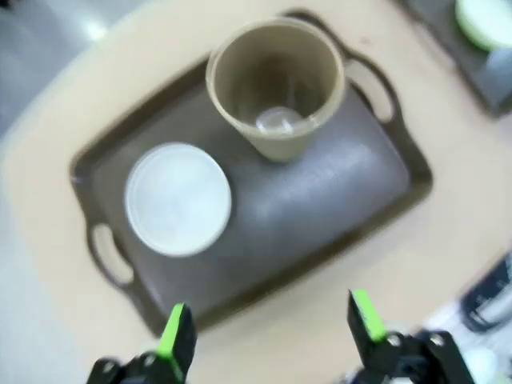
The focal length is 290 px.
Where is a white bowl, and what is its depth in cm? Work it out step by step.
Pixel: (177, 198)
Edges: (137, 160), (216, 239)
Size in pixels = √((216 - 137)² + (239 - 160)²) = 112 px
Actual size ≈ 12.6 cm
Depth = focal length · actual size / size in pixels = 290 · 12.6 / 112 = 32.6 cm
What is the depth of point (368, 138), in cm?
33.1
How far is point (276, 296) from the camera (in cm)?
32.9
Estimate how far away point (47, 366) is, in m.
0.33
